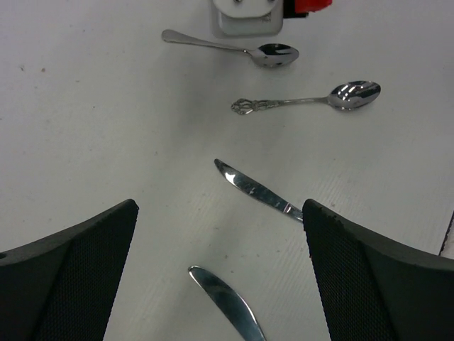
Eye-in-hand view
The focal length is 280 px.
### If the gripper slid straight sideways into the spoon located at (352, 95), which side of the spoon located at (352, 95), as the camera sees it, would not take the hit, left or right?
right

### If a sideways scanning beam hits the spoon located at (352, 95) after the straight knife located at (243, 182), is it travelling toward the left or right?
right

